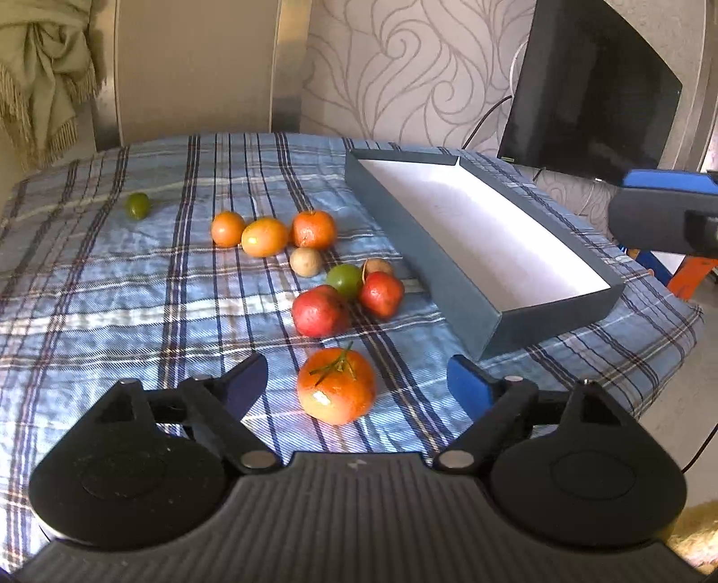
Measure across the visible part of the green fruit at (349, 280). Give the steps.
Physical size: about 2.5 cm
Edges: (333, 267), (360, 289)
Size in pixels = sqrt((360 - 333)^2 + (289 - 267)^2) = 35 px
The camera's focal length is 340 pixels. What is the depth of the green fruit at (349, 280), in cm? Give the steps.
Depth = focal length * physical size / size in pixels = 340 * 2.5 / 35 = 24.3 cm
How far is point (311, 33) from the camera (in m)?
0.48
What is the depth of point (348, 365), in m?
0.14
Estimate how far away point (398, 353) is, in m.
0.20
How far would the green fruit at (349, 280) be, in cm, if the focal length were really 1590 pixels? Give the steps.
Depth = focal length * physical size / size in pixels = 1590 * 2.5 / 35 = 113.6 cm
